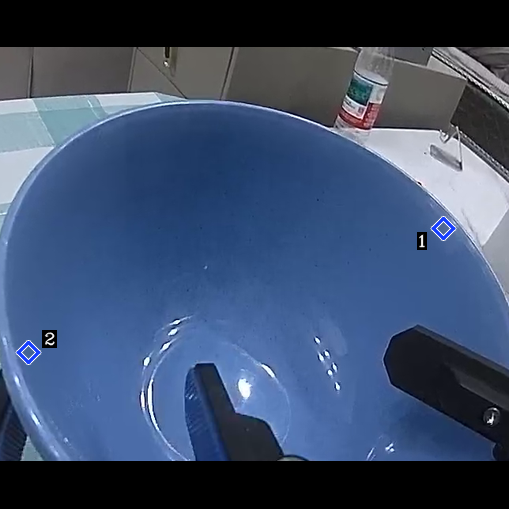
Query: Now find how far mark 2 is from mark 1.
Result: around 15.9 centimetres
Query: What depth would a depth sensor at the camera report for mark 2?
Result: around 9.5 centimetres
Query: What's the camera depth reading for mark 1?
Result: around 18.6 centimetres
